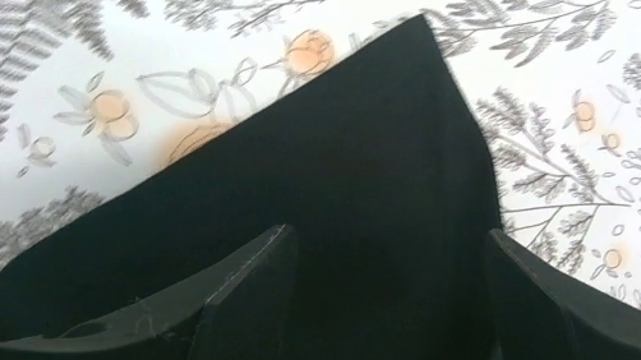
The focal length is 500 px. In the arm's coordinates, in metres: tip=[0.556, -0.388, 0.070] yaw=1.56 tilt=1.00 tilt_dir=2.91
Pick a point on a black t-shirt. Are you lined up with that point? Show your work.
Black t-shirt: pixel (376, 149)
Spot straight below the gripper: (350, 235)
Offset right in the image ~ 0.010 m
Offset up in the image ~ 0.033 m
Image right, in the arm's axes = (cos(yaw), sin(yaw)) = (cos(1.56), sin(1.56)) = (0.011, 1.000)
Image up, in the arm's axes = (-sin(yaw), cos(yaw)) = (-1.000, 0.011)
Move = offset right * image right + offset up * image up = 0.010 * (0.011, 1.000) + 0.033 * (-1.000, 0.011) = (-0.033, 0.010) m
Target = tip + move = (0.556, -0.388) + (-0.033, 0.010) = (0.523, -0.378) m
Distance to move = sqrt((-0.033)**2 + 0.010**2) = 0.034 m
Lined up (within 0.02 m)? 0.034 >= 0.02, so no
